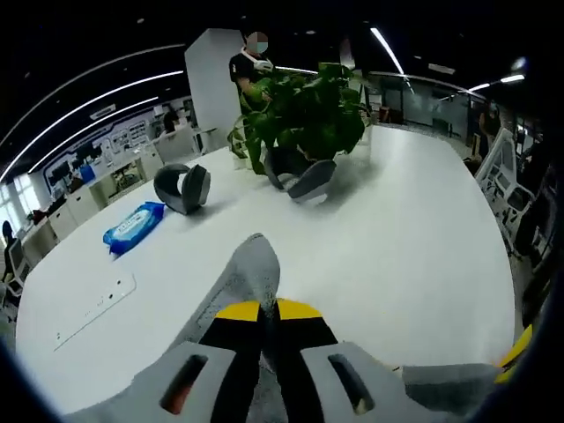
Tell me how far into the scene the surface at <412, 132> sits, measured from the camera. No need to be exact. 1.03 m.
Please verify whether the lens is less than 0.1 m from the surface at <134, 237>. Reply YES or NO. NO.
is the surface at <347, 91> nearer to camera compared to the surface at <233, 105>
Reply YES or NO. YES.
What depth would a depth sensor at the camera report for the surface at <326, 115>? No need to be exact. 0.34 m.
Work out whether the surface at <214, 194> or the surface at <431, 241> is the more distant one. The surface at <214, 194>.
